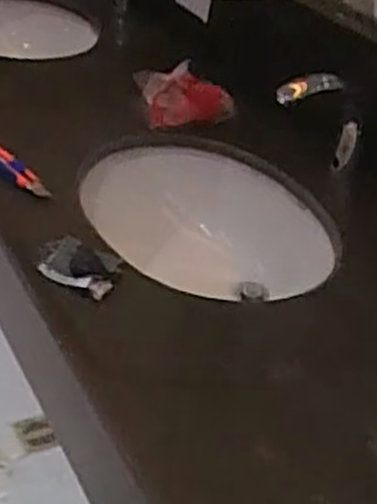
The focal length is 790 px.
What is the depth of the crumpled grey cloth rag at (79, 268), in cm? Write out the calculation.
Edges: (43, 250), (115, 282)
Real size ≈ 9.7 cm
Apparent size = √((115 − 43)² + (282 − 250)²) = 79 px
Distance from the camera = focal length × real size / apparent size = 790 × 9.7 / 79 = 97.0 cm
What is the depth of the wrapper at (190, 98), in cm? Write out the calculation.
Edges: (146, 118), (232, 97)
Real size ≈ 14.4 cm
Apparent size = √((232 − 146)² + (118 − 97)²) = 89 px
Distance from the camera = focal length × real size / apparent size = 790 × 14.4 / 89 = 127.8 cm
